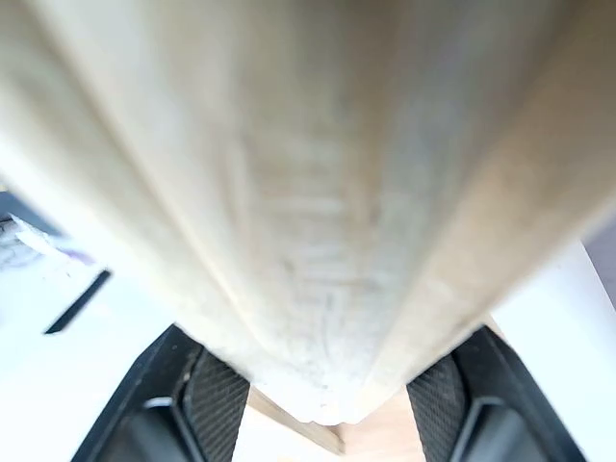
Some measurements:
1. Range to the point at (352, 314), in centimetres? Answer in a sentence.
The camera is separated from the point at (352, 314) by 5.8 cm.
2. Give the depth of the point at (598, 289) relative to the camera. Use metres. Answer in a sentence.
From where the picture was taken, the point at (598, 289) is about 0.397 m away.
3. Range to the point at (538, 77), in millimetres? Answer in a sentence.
The point at (538, 77) is at a depth of 43 mm.
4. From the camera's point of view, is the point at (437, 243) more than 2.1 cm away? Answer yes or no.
Yes
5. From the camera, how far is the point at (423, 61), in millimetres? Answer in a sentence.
In this image, the depth of the point at (423, 61) is roughly 41 mm.
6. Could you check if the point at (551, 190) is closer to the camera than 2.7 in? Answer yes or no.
Yes
